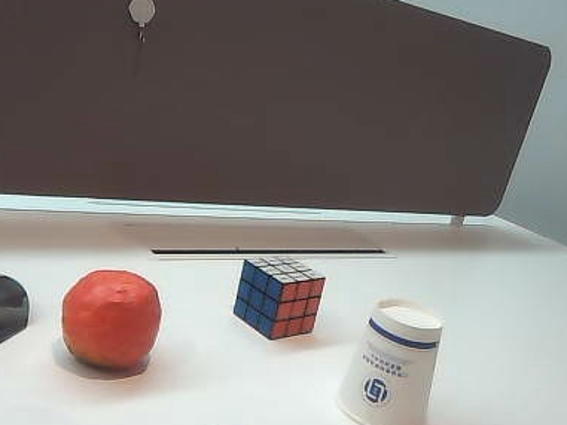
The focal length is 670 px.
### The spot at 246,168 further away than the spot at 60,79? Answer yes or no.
yes

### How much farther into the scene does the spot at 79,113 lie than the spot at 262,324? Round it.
I'd say 16 cm.

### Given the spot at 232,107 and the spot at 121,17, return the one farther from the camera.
The spot at 232,107 is more distant.

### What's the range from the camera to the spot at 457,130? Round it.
The camera is 114 cm from the spot at 457,130.

